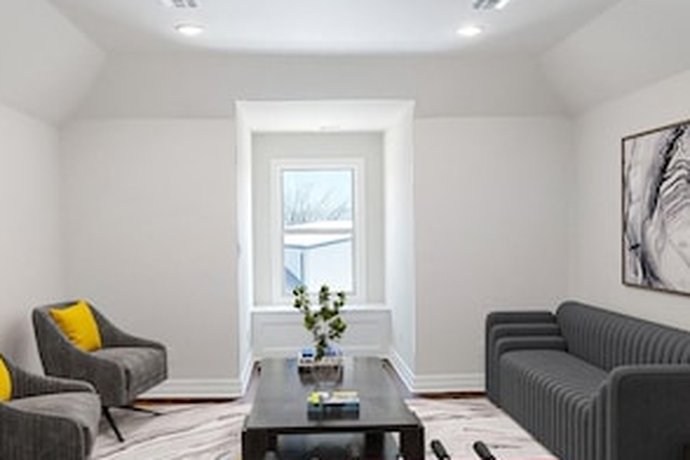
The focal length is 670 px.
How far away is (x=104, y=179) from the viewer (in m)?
5.38

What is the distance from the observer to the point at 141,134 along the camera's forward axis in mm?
5384

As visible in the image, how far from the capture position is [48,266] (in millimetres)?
5054

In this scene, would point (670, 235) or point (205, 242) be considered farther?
point (205, 242)

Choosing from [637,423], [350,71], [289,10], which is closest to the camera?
[637,423]

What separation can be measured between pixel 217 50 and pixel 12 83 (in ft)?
4.51

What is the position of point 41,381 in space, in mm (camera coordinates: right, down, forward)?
(-1634, 811, 3533)

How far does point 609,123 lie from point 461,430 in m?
2.46

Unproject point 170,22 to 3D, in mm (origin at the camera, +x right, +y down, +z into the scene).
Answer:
(-1079, -1271, 4083)

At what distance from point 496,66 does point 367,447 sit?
3.15 metres

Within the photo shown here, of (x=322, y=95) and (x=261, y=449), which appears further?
(x=322, y=95)

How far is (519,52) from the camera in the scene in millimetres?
5078

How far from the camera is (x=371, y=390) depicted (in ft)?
12.9

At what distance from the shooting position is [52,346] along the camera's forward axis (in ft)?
14.0

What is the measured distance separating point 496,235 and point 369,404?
2.41 meters

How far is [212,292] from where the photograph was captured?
5460mm

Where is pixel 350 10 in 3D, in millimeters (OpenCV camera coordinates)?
(25, -1282, 3938)

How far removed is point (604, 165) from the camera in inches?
200

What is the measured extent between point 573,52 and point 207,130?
2822 millimetres

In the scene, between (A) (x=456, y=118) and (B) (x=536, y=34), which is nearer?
(B) (x=536, y=34)

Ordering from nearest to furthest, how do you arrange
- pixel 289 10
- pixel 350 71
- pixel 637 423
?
pixel 637 423 → pixel 289 10 → pixel 350 71

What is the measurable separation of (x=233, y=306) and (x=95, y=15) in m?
2.51

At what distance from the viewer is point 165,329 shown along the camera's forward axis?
543 cm
